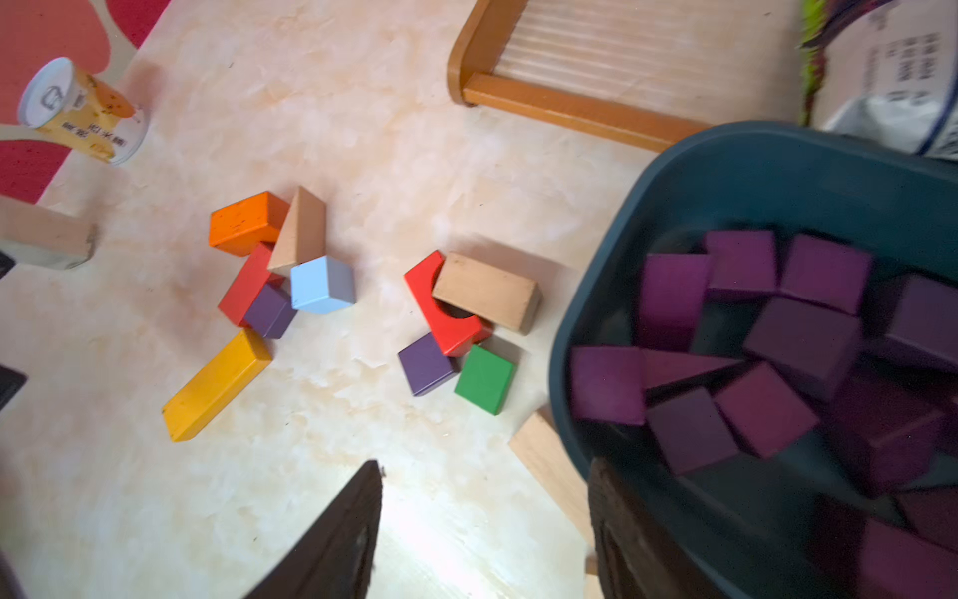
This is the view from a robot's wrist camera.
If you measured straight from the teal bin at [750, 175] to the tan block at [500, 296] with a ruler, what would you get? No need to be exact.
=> 134mm
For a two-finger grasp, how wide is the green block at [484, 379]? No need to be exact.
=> 30mm
